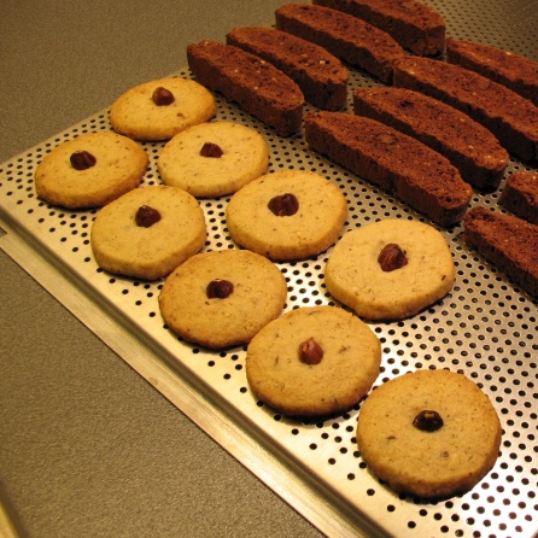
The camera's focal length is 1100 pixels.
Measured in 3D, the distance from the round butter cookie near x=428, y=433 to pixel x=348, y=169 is 0.154 meters.
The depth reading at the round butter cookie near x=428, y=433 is 0.404 meters.
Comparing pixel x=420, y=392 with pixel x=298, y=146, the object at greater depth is pixel x=298, y=146.
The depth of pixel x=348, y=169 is 0.513 meters.
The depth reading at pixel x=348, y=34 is 0.571 meters.
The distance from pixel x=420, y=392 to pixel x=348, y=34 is 0.228 meters.
